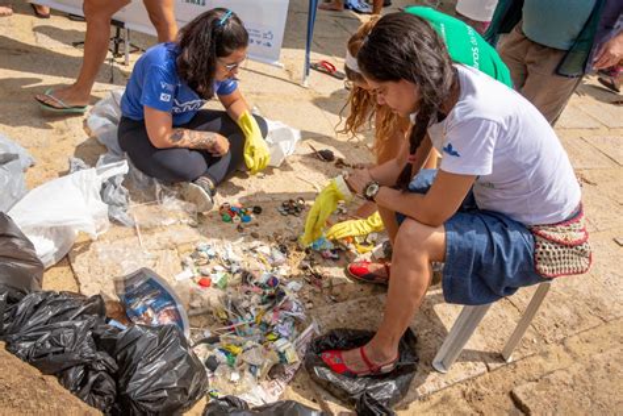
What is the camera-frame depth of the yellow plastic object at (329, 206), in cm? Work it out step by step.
Opposite edges: (345, 181), (300, 243)
Physical span across the view ~ 39.2 cm
Span in pixels = sqrt((345 - 300)**2 + (243 - 181)**2) = 77 px
Focal length ~ 520 px
Distance = focal length * physical span / span in pixels = 520 * 39.2 / 77 = 264.7 cm
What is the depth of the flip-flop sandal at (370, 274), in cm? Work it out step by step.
Opposite edges: (346, 269), (389, 273)
Physical span across the view ~ 23.0 cm
Span in pixels = sqrt((389 - 346)**2 + (273 - 269)**2) = 43 px
Distance = focal length * physical span / span in pixels = 520 * 23.0 / 43 = 278.1 cm
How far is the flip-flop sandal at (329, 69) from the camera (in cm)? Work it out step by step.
Opposite edges: (310, 63), (345, 76)
Physical span across the view ~ 36.9 cm
Span in pixels = sqrt((345 - 310)**2 + (76 - 63)**2) = 37 px
Distance = focal length * physical span / span in pixels = 520 * 36.9 / 37 = 518.6 cm
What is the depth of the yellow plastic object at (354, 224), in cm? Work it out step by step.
Opposite edges: (325, 237), (382, 220)
Physical span across the view ~ 33.6 cm
Span in pixels = sqrt((382 - 325)**2 + (237 - 220)**2) = 59 px
Distance = focal length * physical span / span in pixels = 520 * 33.6 / 59 = 296.1 cm
